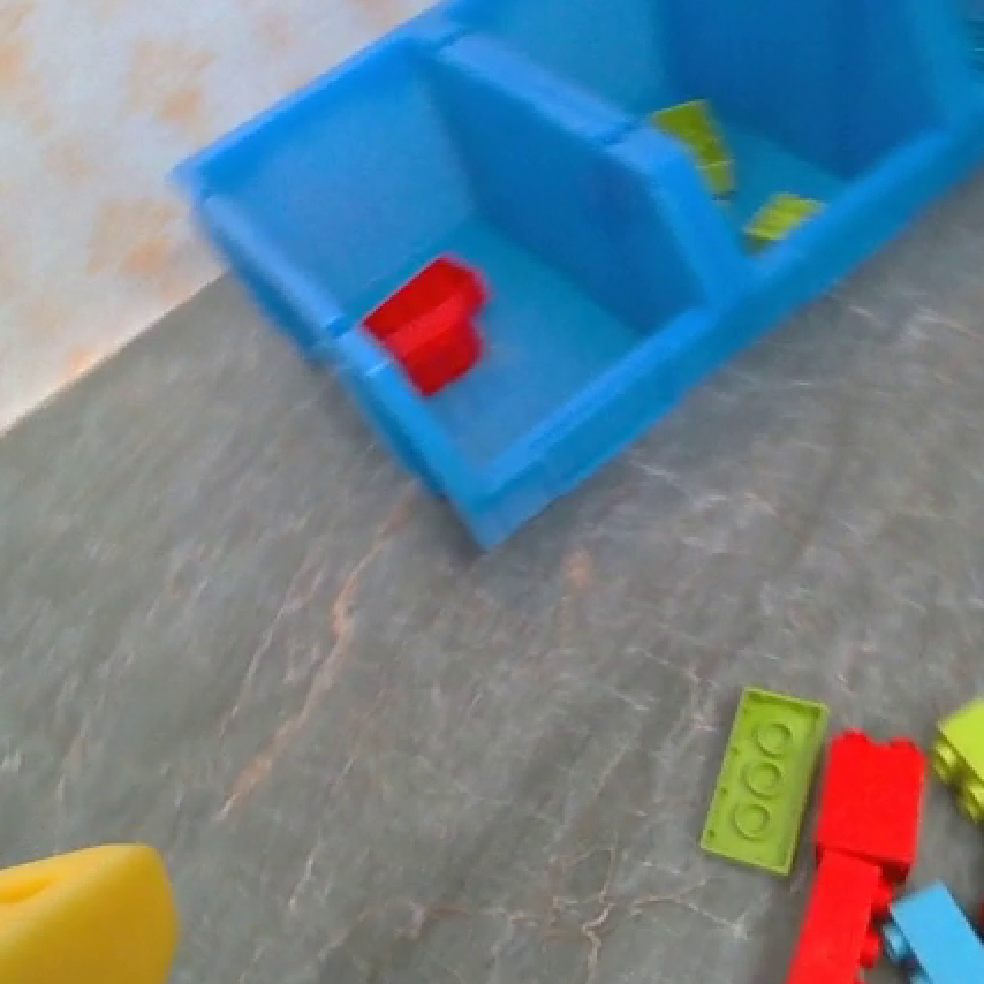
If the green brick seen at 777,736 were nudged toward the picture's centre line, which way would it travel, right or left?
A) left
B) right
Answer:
A
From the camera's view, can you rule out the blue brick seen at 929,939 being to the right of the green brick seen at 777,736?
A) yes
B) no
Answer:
B
